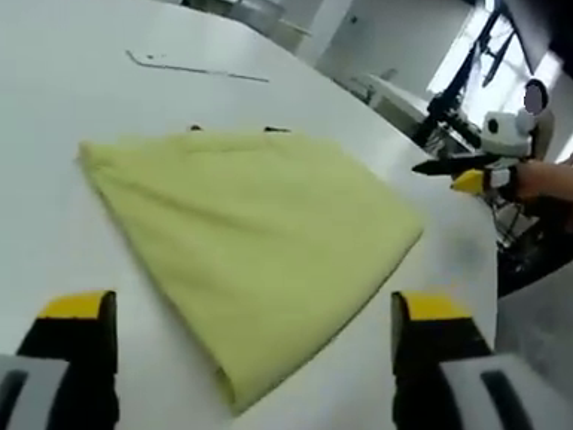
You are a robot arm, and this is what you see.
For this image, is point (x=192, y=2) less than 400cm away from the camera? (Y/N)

Y.

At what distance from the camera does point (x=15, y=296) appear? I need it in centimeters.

That's 11cm.

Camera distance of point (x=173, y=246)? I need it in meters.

Looks like 0.19m.

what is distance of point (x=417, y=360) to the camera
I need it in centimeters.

Its depth is about 8cm.

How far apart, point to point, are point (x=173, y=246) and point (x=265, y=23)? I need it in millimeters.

Close to 2840mm.

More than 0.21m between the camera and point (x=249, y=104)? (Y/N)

Y.

